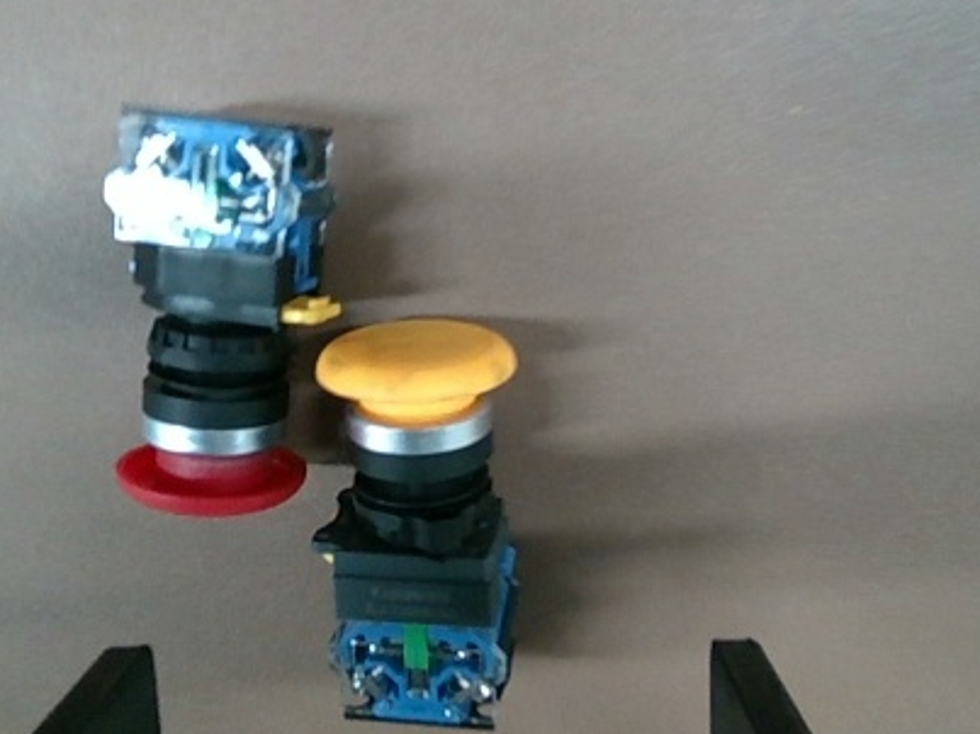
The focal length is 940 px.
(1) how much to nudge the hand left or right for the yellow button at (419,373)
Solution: left: 0.3 cm
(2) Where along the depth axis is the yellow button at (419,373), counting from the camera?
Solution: 17.6 cm
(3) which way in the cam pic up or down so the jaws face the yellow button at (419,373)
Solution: up
